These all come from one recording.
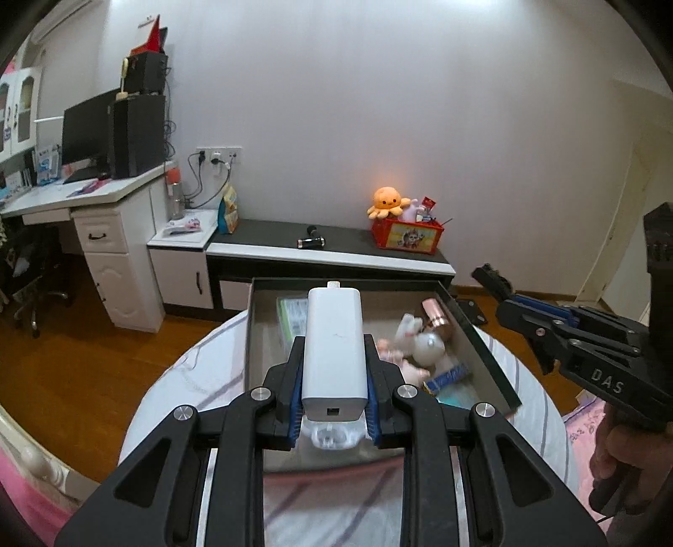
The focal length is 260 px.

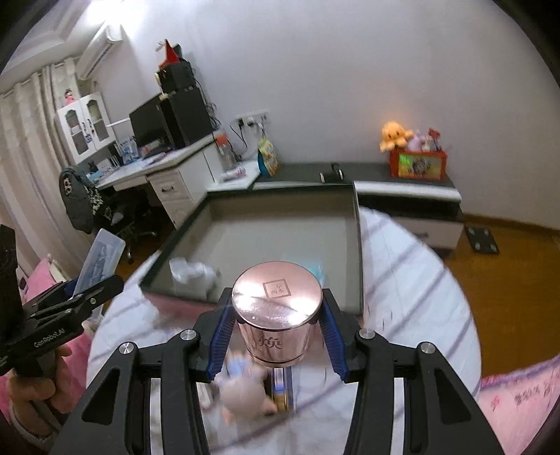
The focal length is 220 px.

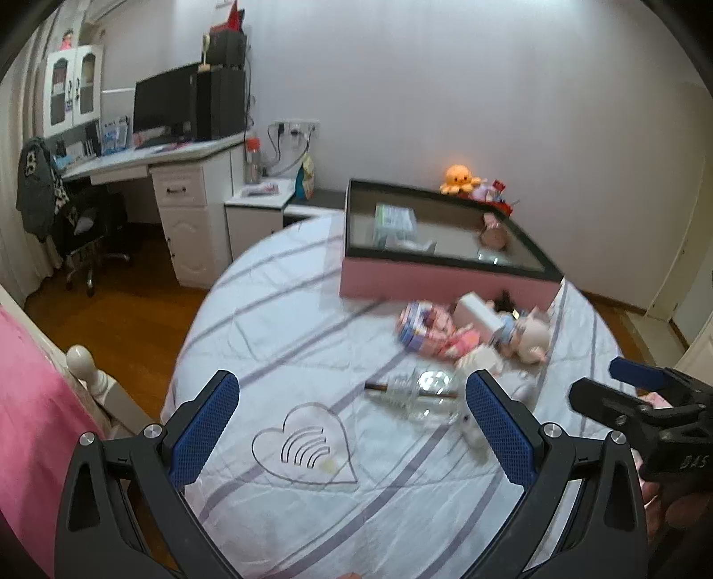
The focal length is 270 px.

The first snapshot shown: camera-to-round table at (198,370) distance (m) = 0.25
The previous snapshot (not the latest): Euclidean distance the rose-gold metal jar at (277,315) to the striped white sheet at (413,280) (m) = 0.21
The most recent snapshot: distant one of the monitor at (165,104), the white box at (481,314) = monitor
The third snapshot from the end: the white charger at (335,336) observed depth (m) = 0.09
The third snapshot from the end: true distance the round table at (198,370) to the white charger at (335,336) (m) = 0.24
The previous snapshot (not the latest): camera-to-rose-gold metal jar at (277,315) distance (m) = 0.09
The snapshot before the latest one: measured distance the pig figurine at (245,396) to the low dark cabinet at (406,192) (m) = 1.05
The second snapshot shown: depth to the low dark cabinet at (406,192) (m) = 0.88
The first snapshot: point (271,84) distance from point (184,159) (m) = 0.58
